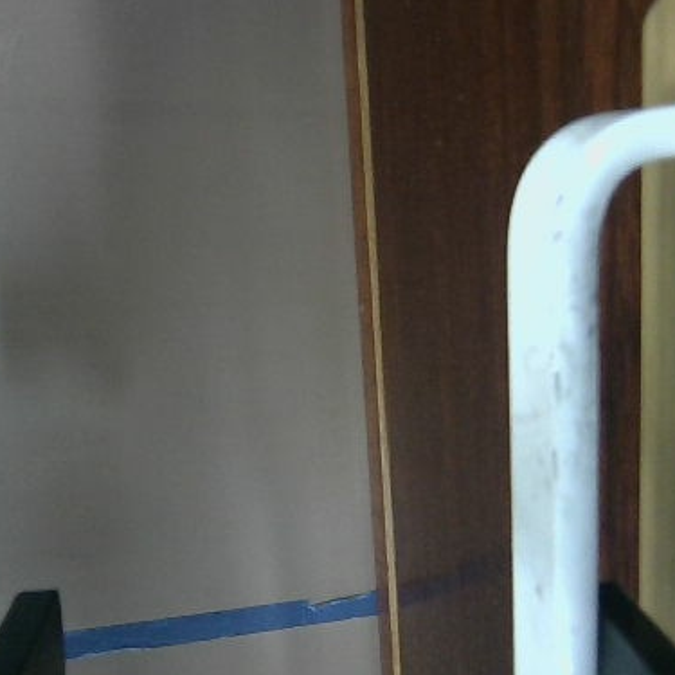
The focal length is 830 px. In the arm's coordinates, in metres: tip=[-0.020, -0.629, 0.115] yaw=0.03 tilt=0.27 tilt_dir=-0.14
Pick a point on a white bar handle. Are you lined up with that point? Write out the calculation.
White bar handle: at (569, 180)
Where the gripper would land: (184, 426)
Offset right in the image ≈ 0.026 m
Offset up in the image ≈ 0.080 m
Image right, in the arm's axes = (cos(yaw), sin(yaw)) = (cos(0.03), sin(0.03)) = (1.000, 0.030)
Image up, in the arm's axes = (-sin(yaw), cos(yaw)) = (-0.030, 1.000)
Move = offset right * image right + offset up * image up = 0.026 * (1.000, 0.030) + 0.080 * (-0.030, 1.000) = (0.024, 0.081) m
New position = tip + move = (-0.020, -0.629) + (0.024, 0.081) = (0.004, -0.548) m
Length of the move = sqrt(0.024^2 + 0.081^2) = 0.084 m
Lined up (within 0.02 m)? 0.084 >= 0.02, so no
